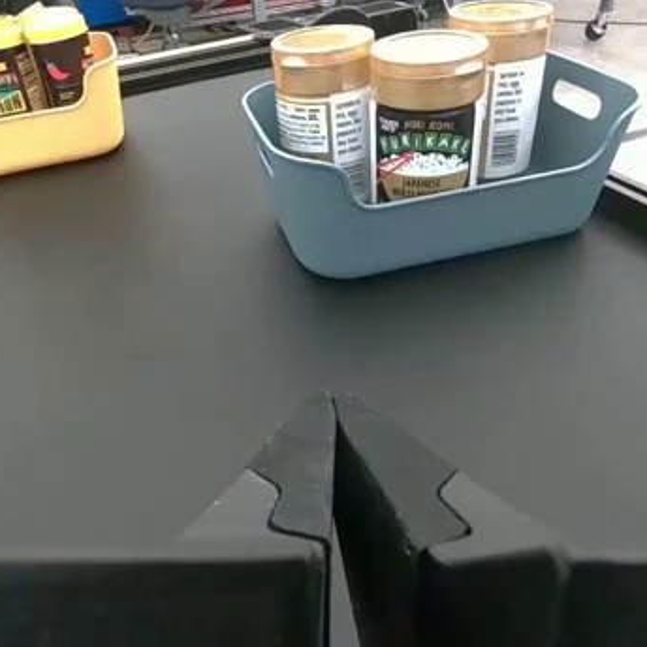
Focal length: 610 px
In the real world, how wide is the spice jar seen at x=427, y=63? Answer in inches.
2.1 inches wide.
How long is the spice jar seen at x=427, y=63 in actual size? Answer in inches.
About 3.3 inches.
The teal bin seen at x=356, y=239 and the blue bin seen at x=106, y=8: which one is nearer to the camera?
The teal bin is nearer the lens.
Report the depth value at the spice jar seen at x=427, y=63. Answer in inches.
Estimated at 11.2 inches.
